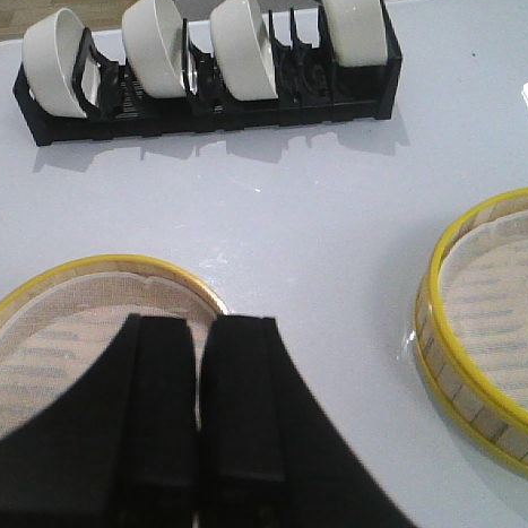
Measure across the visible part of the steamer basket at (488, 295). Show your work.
Actual span ~ 18.5 cm
Edges: (487, 200), (487, 449)
Span in the image = 449 - 200 = 249 px
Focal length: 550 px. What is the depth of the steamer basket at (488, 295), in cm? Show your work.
Depth = focal length * actual span / span in the image = 550 * 18.5 / 249 = 40.9 cm
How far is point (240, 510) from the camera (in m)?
0.072
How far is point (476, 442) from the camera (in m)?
0.395
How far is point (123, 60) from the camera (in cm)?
71.9
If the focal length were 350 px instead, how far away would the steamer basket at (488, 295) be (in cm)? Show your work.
Depth = focal length * actual span / span in the image = 350 * 18.5 / 249 = 26.0 cm
